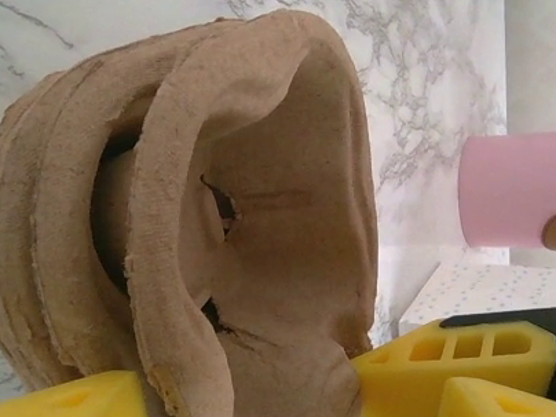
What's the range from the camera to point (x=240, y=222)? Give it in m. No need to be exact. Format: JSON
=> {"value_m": 0.16}
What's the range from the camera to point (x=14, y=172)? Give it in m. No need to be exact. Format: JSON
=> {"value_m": 0.09}
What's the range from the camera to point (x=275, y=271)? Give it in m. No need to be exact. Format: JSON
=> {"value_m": 0.17}
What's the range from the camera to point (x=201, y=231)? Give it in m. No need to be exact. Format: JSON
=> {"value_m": 0.16}
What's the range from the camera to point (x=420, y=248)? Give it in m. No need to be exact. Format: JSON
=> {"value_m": 0.39}
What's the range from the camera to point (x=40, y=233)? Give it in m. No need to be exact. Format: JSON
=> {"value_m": 0.09}
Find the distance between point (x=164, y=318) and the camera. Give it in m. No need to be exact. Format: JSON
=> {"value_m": 0.08}
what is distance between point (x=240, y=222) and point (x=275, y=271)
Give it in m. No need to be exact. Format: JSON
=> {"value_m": 0.02}
